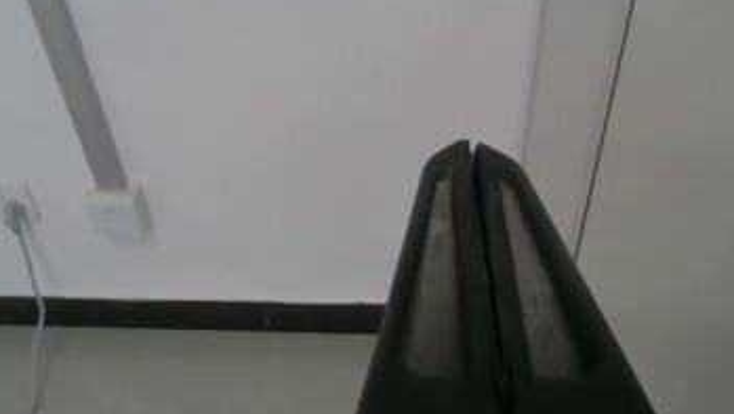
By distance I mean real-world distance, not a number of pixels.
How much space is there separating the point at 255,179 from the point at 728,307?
60.7 cm

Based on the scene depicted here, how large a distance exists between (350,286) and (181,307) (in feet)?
0.916

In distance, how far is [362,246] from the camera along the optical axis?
1.030m

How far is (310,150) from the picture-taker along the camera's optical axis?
0.915 m

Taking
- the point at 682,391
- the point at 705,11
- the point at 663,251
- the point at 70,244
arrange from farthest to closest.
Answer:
the point at 70,244
the point at 682,391
the point at 663,251
the point at 705,11

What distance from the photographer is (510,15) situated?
30.07 inches

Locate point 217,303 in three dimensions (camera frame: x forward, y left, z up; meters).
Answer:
(1.129, 0.238, -0.155)

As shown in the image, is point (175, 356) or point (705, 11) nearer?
point (705, 11)

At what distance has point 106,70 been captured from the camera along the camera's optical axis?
854mm

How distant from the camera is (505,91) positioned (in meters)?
0.829

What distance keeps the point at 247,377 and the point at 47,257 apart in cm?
35.7

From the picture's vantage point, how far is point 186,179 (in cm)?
96.3

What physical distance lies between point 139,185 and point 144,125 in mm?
107

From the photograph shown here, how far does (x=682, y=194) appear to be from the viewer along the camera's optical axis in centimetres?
56.1

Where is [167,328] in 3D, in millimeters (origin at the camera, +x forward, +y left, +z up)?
(1175, 331, -203)

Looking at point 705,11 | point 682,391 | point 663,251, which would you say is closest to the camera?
point 705,11

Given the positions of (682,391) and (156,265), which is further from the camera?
(156,265)

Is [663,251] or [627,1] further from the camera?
[663,251]

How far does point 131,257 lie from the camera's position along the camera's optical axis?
3.533 feet

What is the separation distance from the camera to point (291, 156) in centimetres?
92.3

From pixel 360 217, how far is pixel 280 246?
0.449ft

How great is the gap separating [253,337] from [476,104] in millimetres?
568

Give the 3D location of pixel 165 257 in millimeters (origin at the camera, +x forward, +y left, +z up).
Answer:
(1072, 306, -76)
